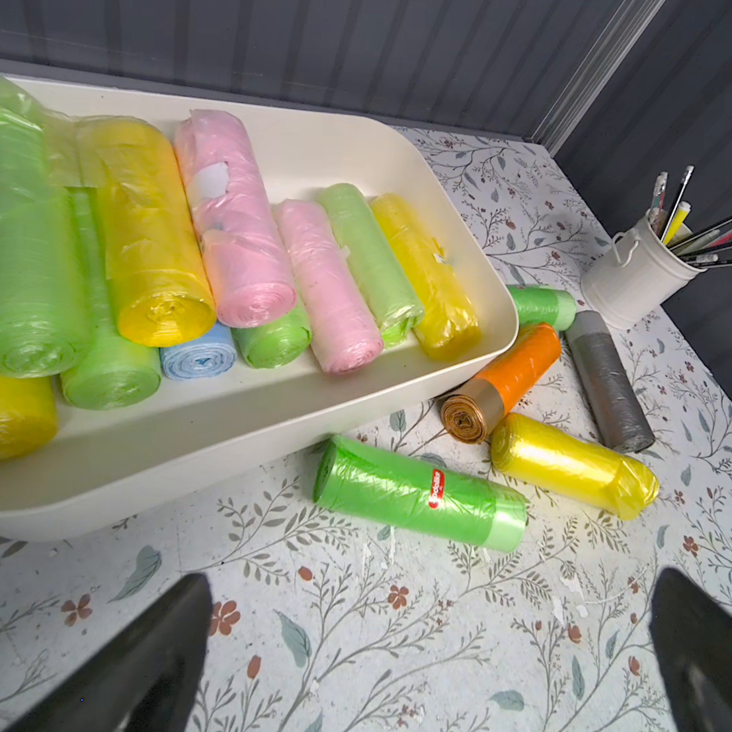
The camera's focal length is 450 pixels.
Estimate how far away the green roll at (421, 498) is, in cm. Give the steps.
Real size ≈ 14.7 cm
Opposite edges: (319, 467), (524, 529)
Size in pixels = √((524 - 319)² + (529 - 467)²) = 214 px
Distance = focal length · real size / size in pixels = 450 · 14.7 / 214 = 30.9 cm
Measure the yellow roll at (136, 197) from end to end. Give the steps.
Real size ≈ 13.3 cm
Opposite edges: (116, 118), (173, 344)
Size in pixels = √((173 - 116)² + (344 - 118)²) = 233 px
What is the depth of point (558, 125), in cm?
78.6
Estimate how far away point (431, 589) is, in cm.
30.3
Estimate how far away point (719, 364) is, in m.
0.654
